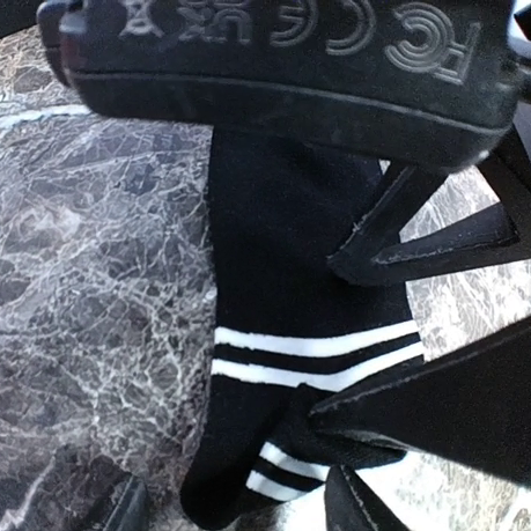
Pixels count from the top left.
- What is the fingertip distance to the sock at [300, 334] (cm)? Write numbers in words.
- Five centimetres
